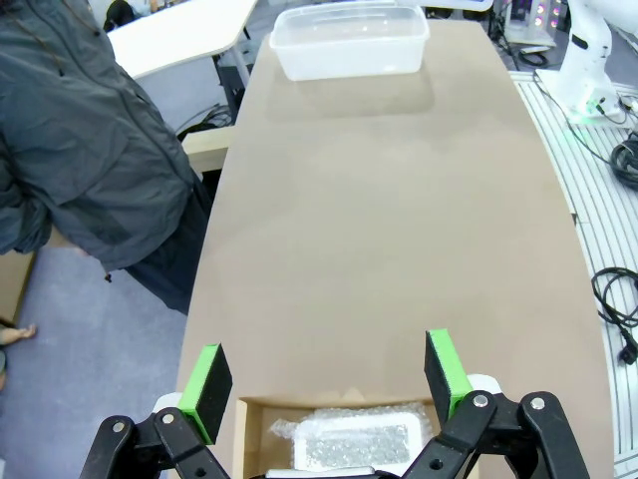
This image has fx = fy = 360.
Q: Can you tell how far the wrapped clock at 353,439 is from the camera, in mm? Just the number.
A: 333
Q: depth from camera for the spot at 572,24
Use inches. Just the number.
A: 23.4
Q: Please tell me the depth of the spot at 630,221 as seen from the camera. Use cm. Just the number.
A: 59.5
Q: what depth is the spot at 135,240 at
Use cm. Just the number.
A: 65.9
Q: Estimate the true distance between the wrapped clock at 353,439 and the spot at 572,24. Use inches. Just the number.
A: 37.7
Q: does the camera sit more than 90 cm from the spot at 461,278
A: No.
